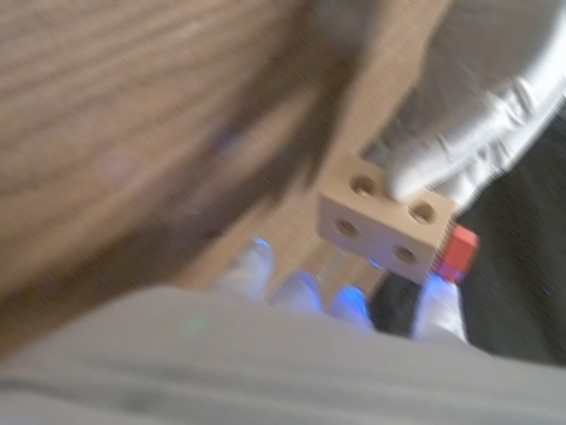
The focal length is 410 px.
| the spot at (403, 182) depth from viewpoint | 20.7 cm |
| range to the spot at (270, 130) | 25.9 cm |
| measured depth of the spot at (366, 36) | 29.6 cm |
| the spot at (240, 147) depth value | 24.7 cm |
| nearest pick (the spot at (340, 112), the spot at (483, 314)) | The spot at (340, 112) |
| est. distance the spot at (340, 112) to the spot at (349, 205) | 12.7 cm |
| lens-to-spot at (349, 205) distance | 21.1 cm |
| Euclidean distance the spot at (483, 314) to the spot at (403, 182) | 60.4 cm |
